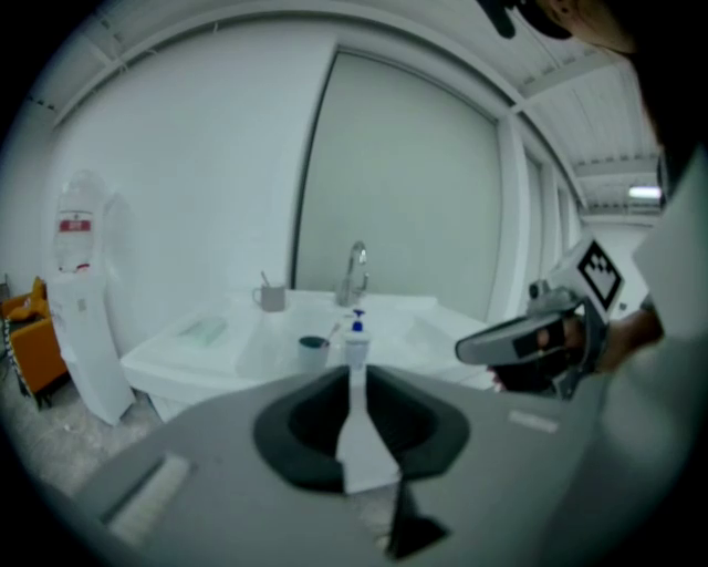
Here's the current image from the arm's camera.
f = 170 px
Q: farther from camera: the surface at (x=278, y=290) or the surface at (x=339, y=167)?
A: surface at (x=339, y=167)
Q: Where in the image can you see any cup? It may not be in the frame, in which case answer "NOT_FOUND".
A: (x=313, y=353)
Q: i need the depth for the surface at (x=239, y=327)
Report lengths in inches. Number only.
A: 15.4
